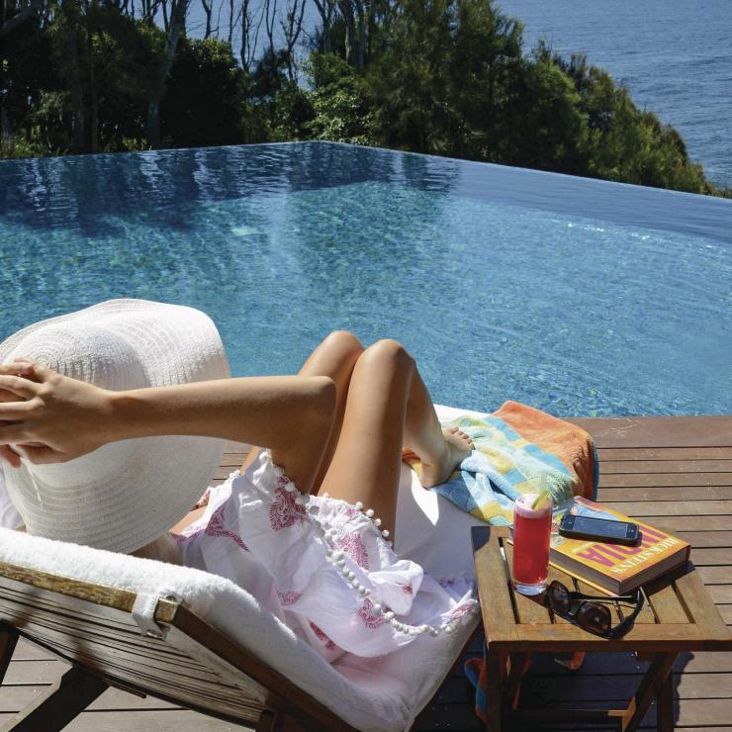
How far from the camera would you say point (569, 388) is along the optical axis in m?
4.90

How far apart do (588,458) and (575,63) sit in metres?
13.1

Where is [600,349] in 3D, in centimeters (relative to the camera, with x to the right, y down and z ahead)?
(139, -10, 537)

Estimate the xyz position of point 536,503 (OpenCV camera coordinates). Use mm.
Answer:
(286, 231, 1525)

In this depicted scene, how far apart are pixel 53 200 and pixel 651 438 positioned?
7.07 m

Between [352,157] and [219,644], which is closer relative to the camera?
[219,644]

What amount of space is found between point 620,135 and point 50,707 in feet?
45.5

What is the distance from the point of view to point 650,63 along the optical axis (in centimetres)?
2620

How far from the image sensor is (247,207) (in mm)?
8492

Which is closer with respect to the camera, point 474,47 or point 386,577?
point 386,577

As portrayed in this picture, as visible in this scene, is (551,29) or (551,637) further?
(551,29)

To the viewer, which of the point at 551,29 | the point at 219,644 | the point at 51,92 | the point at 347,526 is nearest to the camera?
the point at 219,644

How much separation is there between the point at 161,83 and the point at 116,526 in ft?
42.6

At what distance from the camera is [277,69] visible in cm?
1678

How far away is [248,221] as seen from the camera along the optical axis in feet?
26.4

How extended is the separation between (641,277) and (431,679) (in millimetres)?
5368

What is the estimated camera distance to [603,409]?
15.5 ft

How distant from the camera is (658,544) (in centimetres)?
163

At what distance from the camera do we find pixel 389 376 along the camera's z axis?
192 centimetres

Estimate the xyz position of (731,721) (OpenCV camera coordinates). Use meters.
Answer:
(0.74, 0.72, 1.84)

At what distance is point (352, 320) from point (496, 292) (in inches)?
41.0

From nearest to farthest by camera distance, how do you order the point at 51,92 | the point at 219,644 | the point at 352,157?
the point at 219,644 < the point at 352,157 < the point at 51,92

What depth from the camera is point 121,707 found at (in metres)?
1.89
